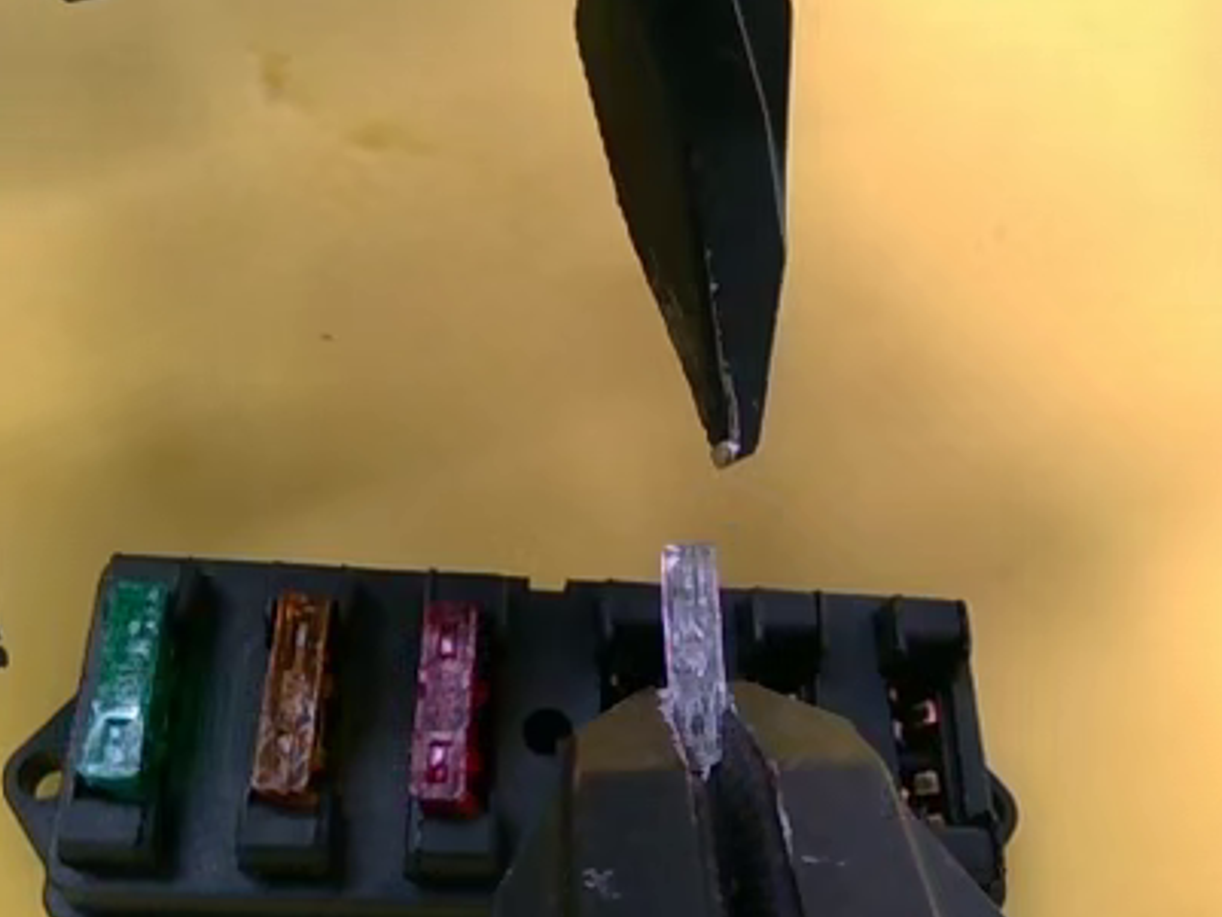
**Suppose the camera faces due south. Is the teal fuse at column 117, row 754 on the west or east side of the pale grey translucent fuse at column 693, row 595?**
East.

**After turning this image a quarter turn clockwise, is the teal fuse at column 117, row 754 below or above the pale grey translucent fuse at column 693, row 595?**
Above.

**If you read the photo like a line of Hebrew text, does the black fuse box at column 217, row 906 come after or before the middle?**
After.

